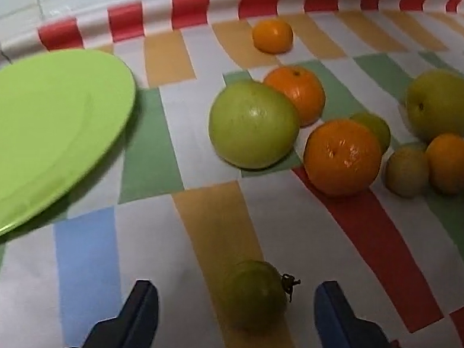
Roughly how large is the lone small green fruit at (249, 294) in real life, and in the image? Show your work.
Actual span ≈ 2.7 cm
Edge pixels: (223, 280), (283, 312)
Span in pixels = √((283 - 223)² + (312 - 280)²) = 68 px
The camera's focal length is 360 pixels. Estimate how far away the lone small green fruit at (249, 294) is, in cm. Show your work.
Depth = focal length × actual span / span in pixels = 360 × 2.7 / 68 = 14.3 cm
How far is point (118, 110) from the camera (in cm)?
22.6
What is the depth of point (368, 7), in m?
0.38
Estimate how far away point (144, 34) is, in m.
0.34
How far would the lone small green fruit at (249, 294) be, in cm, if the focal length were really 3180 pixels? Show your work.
Depth = focal length × actual span / span in pixels = 3180 × 2.7 / 68 = 126.3 cm
